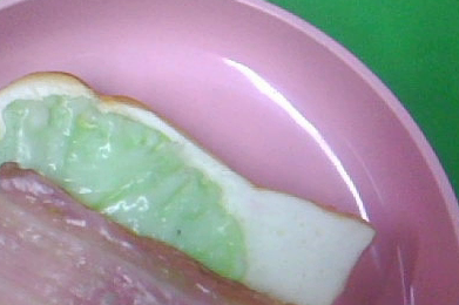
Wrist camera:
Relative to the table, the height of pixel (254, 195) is 2.4 cm.
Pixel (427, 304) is 2.2 cm above the table.
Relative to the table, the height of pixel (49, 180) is 2.9 cm.
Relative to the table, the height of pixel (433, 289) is 2.4 cm.
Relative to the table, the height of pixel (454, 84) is 0.0 cm.
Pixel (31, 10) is 2.7 cm above the table.
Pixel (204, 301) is 3.3 cm above the table.
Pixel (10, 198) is 2.8 cm above the table.
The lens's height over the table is 20.5 cm.
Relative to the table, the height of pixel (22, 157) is 2.7 cm.
